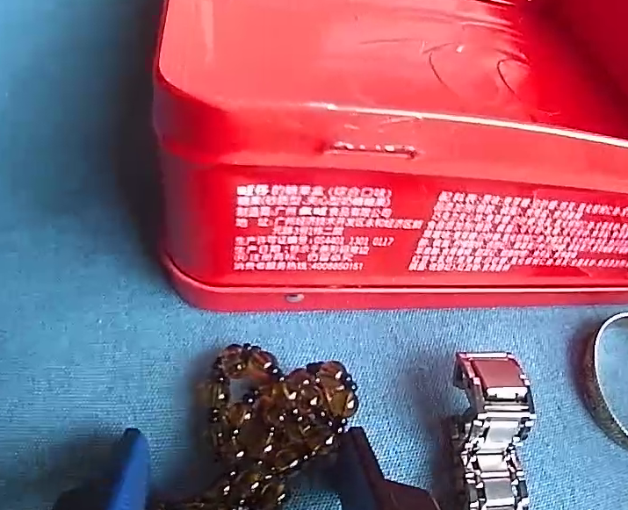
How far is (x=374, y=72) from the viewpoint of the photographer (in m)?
0.23

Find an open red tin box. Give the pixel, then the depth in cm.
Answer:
[464,233], 12.8 cm

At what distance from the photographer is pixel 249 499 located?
106 millimetres

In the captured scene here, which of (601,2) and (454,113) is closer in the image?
(454,113)

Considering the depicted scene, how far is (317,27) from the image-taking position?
24.9cm

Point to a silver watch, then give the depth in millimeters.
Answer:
[494, 453], 121 millimeters

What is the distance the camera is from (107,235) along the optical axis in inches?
6.09

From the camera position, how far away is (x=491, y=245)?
13.3cm

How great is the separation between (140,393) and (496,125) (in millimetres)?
103

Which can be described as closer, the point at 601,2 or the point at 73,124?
the point at 73,124

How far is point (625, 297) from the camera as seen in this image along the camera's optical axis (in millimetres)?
165

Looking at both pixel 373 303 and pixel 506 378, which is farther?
pixel 373 303

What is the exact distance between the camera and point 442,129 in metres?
0.10

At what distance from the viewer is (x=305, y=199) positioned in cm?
11.3

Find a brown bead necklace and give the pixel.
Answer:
(262, 453)

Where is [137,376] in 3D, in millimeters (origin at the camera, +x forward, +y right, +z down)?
(129, -44, 31)

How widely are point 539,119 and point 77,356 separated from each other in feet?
0.71

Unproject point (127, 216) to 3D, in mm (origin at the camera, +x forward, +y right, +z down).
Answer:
(160, -57, -13)

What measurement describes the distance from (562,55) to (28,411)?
32.0cm

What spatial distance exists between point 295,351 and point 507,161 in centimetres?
7.2
